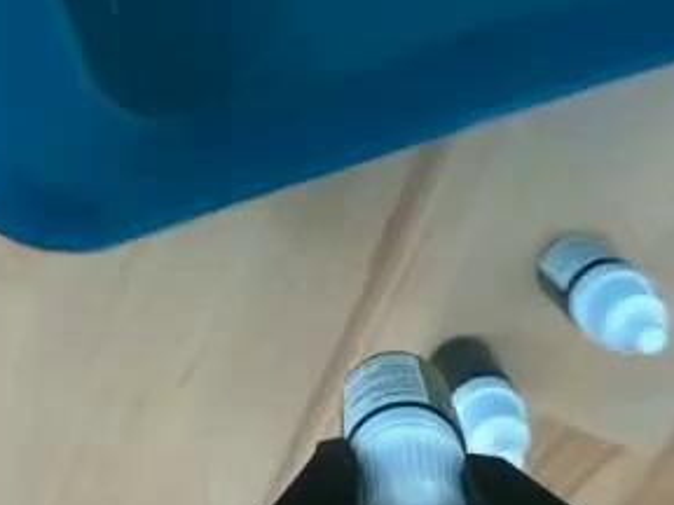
**Please check if the small white-capped bottle near 602,291's width goes beyond 30 mm. (Y/N)**
N

